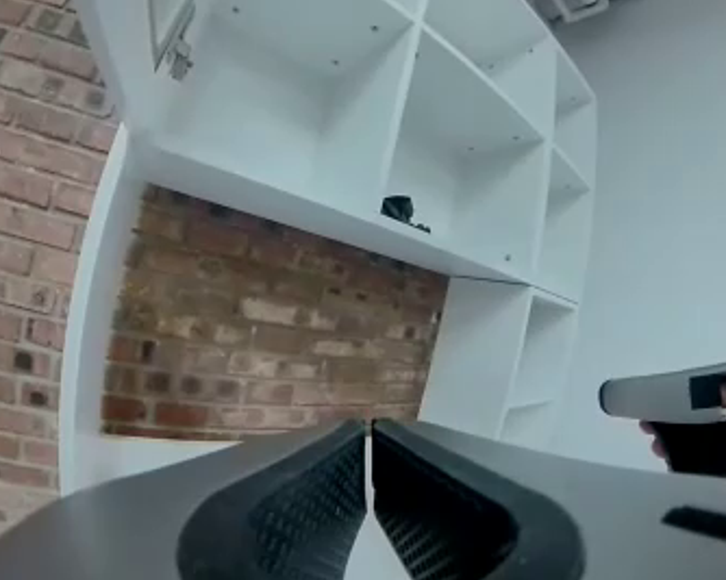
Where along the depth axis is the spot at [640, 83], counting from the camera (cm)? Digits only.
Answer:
92.5
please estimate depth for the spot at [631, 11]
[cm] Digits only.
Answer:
91.5
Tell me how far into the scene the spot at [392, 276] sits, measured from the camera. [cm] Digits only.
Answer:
82.9
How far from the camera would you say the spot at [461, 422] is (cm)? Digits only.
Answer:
71.8
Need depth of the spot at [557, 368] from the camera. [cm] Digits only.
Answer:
80.6
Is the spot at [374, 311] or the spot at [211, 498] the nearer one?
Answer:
spot at [211, 498]
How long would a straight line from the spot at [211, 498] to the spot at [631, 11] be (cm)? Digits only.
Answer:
197.4
